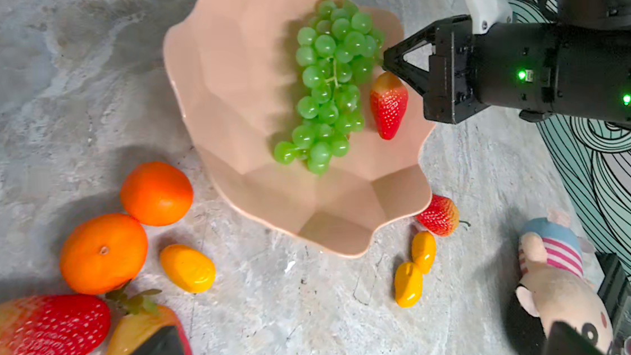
If the gripper moves 600 mm forward, will its fingertips undershoot the red strawberry at [389, 110]?
no
Based on the image, should the gripper go left or right to retreat from the pink scalloped fruit bowl at [236, 57]?
right
For lining up with the red strawberry at [389, 110], which lateral direction is correct for the gripper?
right
If the gripper moves 380 mm forward, will its fingertips undershoot the pink scalloped fruit bowl at [236, 57]?
no
